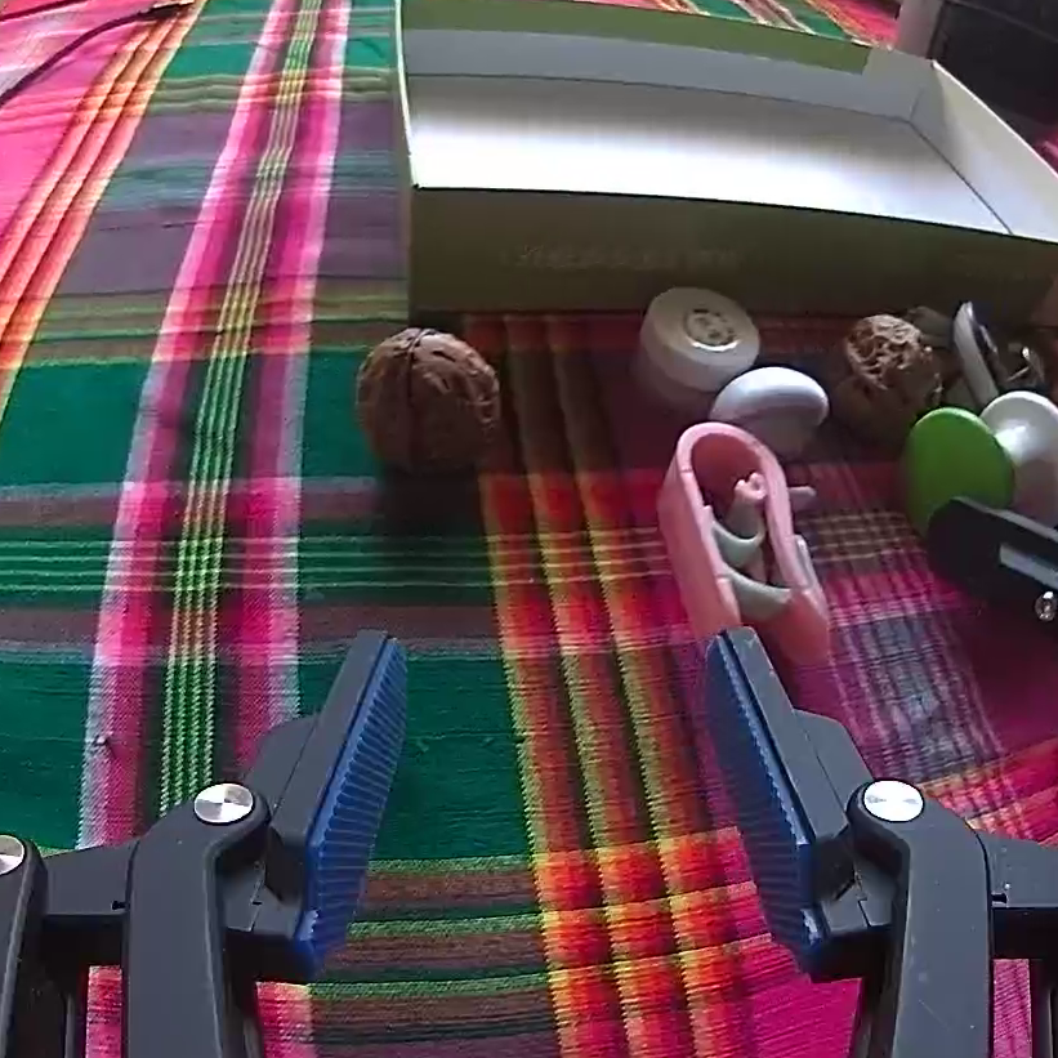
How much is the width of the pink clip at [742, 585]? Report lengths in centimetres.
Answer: 2.4cm
